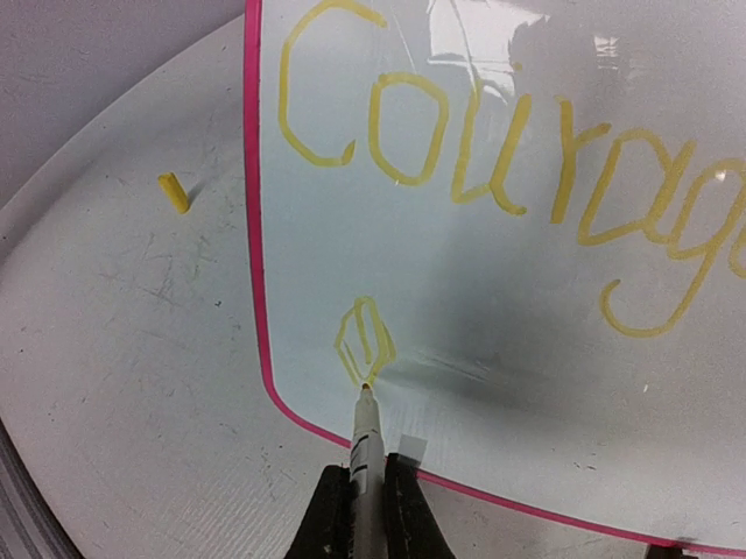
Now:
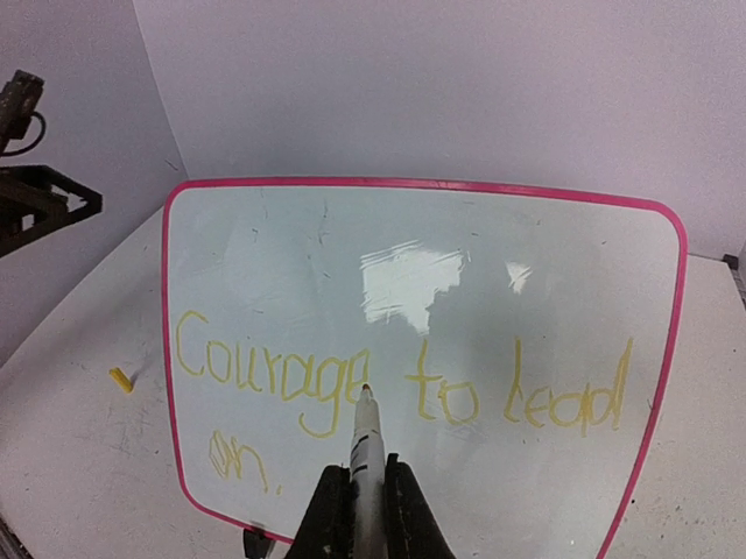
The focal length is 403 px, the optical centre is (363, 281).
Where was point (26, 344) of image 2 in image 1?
[53, 159]
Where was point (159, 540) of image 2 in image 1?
[208, 454]
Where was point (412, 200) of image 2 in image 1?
out of view
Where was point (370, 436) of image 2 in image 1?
on the gripper
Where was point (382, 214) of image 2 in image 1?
out of view
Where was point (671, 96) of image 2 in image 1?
out of view
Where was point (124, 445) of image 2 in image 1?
[166, 289]
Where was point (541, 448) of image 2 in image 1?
out of view
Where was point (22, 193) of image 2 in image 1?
moved
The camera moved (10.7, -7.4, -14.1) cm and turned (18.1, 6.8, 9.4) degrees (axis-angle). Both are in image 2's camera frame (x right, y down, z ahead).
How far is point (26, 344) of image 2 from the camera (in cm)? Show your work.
Match in image 1: (53, 159)
Lens distortion: too large to triangulate
Depth by eye ≈ 53.3 cm
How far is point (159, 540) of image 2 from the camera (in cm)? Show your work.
Match in image 1: (208, 454)
Lens distortion: too large to triangulate
Depth by eye ≈ 29.7 cm
